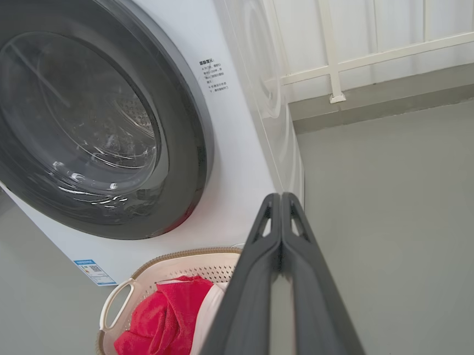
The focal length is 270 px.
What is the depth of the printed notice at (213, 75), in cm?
37.8
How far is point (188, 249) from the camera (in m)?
0.603
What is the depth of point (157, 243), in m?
0.605
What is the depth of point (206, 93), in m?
0.413
